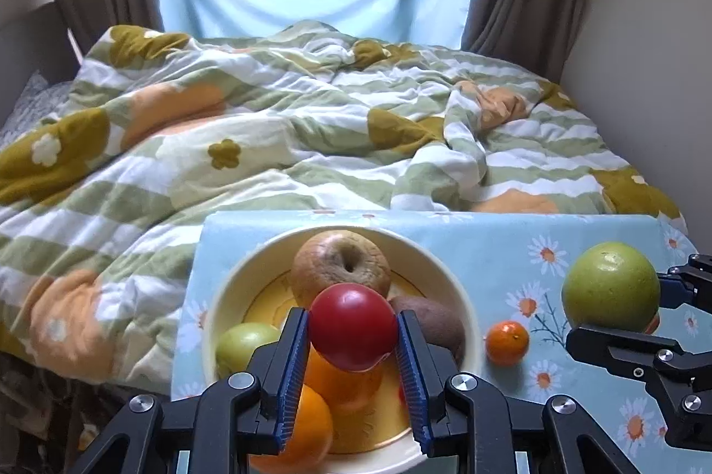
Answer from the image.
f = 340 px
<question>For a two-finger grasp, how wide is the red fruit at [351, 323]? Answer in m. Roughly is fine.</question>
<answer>0.03 metres.</answer>
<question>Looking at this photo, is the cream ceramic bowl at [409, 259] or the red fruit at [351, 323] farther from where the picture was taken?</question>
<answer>The cream ceramic bowl.</answer>
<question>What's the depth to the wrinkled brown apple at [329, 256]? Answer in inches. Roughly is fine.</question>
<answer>9 inches.</answer>
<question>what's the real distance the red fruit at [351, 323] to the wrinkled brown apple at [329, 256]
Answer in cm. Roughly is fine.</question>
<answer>12 centimetres.</answer>
